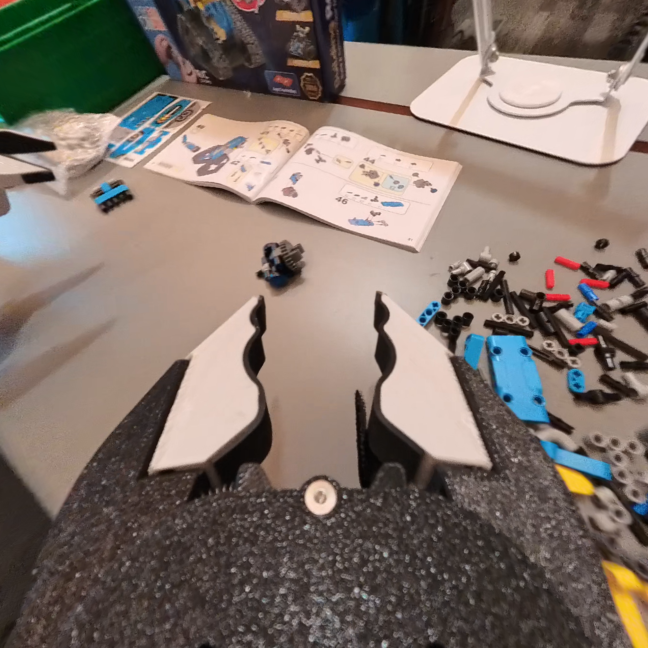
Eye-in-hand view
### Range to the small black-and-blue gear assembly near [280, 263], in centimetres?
~22.6 centimetres.

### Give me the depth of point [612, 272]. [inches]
~7.9 inches.

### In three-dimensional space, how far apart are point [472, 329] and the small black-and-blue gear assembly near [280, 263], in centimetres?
~15.7 centimetres.

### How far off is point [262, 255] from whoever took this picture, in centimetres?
~26.1 centimetres.

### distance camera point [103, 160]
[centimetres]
~38.0 centimetres.

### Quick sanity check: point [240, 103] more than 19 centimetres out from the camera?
Yes.

